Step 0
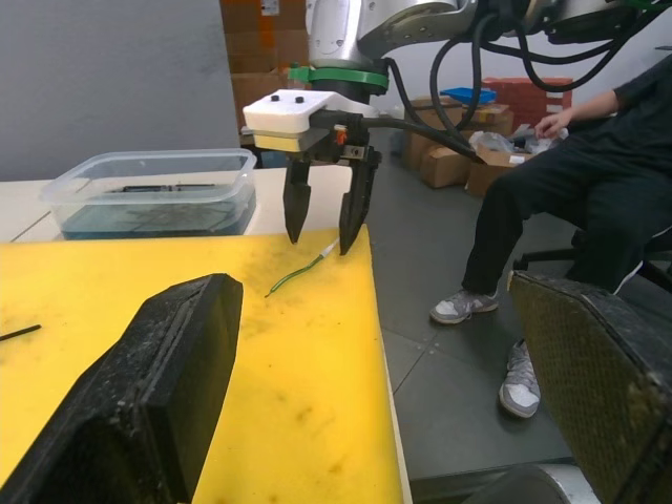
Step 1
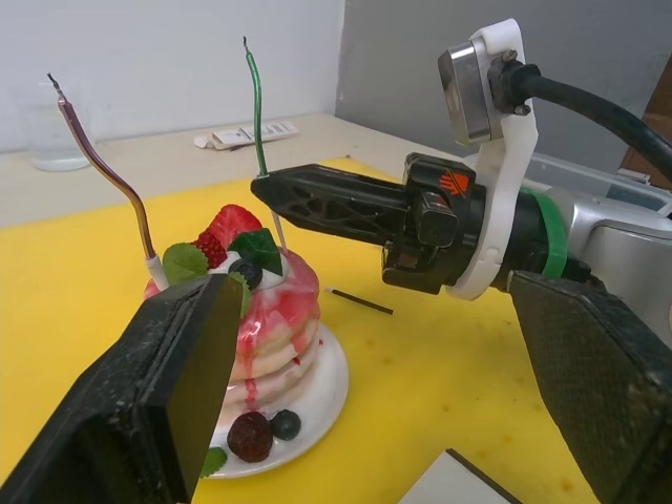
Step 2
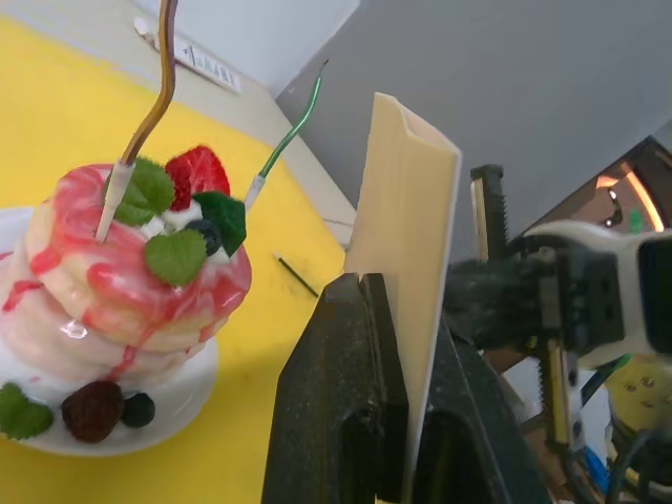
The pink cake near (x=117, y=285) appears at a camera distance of 13.3 cm.
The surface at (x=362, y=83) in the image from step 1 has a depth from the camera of 86.9 cm.
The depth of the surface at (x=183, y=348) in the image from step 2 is 16.3 cm.
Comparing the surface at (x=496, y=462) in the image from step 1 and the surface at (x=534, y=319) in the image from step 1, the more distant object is the surface at (x=496, y=462) in the image from step 1.
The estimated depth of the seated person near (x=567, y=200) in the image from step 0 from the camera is 120.2 cm.
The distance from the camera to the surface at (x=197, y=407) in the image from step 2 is 18.9 cm.
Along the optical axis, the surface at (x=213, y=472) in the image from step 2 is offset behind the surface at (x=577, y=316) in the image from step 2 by 4.1 cm.
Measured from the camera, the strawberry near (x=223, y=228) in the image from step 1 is 20.0 cm away.
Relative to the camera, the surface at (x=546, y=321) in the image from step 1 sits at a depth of 8.5 cm.
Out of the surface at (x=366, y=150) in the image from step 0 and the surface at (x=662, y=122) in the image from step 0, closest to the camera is the surface at (x=366, y=150) in the image from step 0.
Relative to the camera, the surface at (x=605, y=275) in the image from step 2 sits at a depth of 14.7 cm.
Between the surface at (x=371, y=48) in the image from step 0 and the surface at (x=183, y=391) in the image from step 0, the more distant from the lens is the surface at (x=371, y=48) in the image from step 0.
